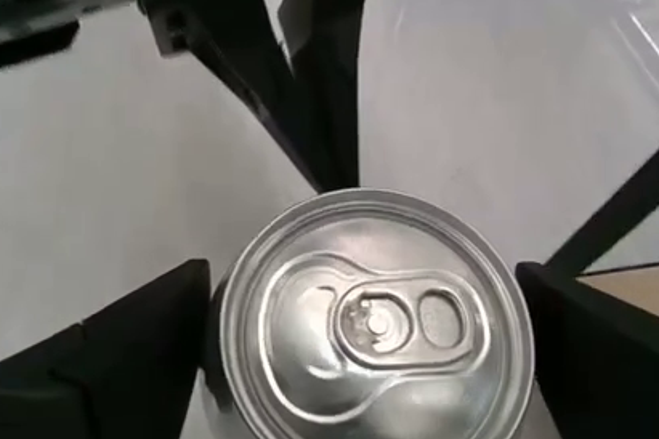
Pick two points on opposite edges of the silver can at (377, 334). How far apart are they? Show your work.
Actual size ≈ 5.5 cm
Edges: (209, 334), (531, 334)
Apparent size = 531 - 209 = 322 px
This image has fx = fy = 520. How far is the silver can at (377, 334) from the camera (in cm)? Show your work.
Distance from the camera = focal length × actual size / apparent size = 520 × 5.5 / 322 = 8.9 cm
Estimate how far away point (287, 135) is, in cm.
14.9
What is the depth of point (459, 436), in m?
0.08
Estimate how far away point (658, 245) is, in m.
0.26
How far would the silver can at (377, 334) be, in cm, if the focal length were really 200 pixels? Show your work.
Distance from the camera = focal length × actual size / apparent size = 200 × 5.5 / 322 = 3.4 cm
